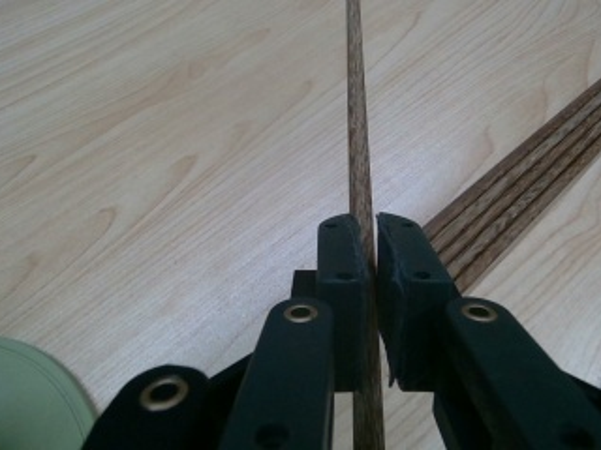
Point x=224, y=362: more than 0.1 meters from the lens or not? yes
Need depth of point x=370, y=100 from the camera. Tell me briefly. Depth: 0.238 meters.
Roughly how far is point x=44, y=205 from point x=600, y=66 in the actual scene? Tell me briefly. Best guess: 0.330 meters.
